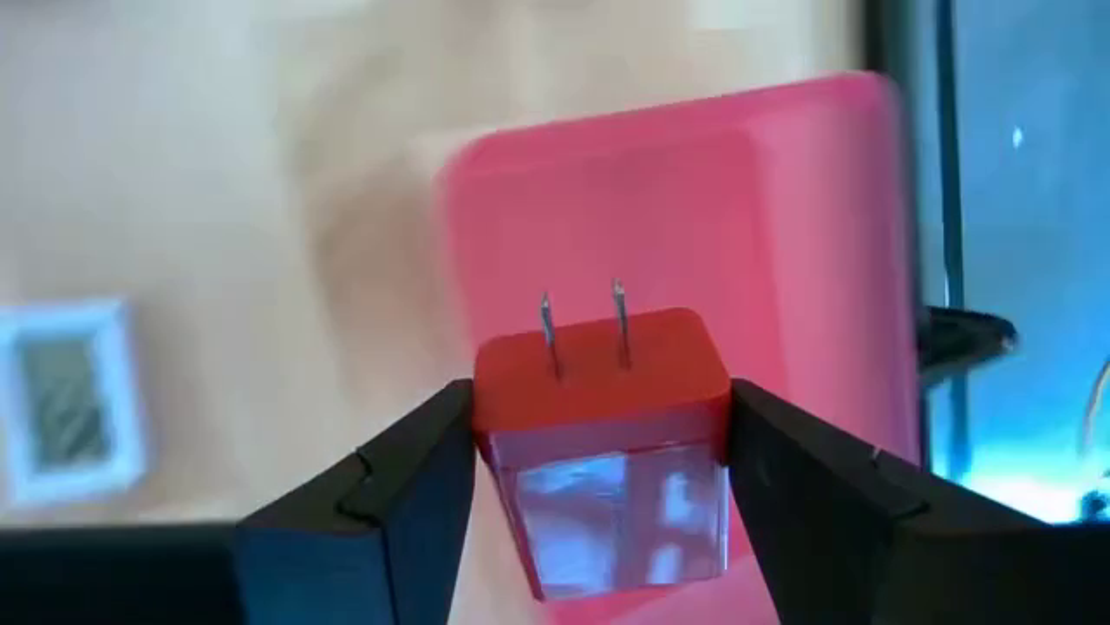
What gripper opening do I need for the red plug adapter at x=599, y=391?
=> 1.6 in.
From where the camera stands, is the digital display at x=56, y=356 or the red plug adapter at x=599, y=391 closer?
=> The red plug adapter.
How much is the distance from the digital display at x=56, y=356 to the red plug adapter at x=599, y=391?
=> 7.5 in.
